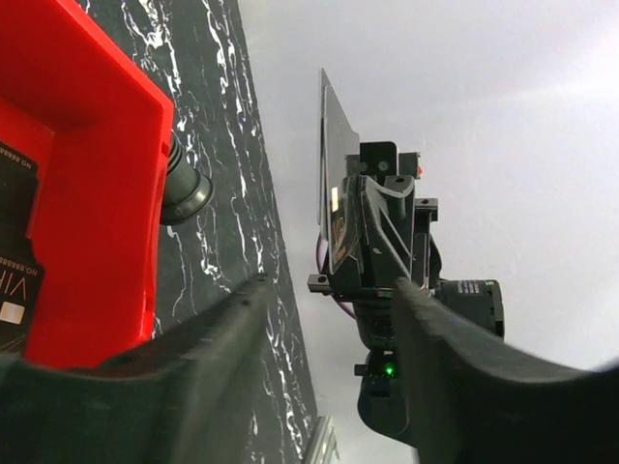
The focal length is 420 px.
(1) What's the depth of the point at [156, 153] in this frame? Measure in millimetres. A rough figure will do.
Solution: 236 millimetres.
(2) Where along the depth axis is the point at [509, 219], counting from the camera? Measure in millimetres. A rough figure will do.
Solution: 592 millimetres.
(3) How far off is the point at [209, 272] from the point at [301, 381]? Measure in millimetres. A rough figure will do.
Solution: 310 millimetres.
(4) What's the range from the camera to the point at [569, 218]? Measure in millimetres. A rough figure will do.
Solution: 567 millimetres.
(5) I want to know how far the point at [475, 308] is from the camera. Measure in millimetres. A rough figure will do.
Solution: 319 millimetres.
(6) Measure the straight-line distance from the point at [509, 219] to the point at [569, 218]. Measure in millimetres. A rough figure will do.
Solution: 80 millimetres.
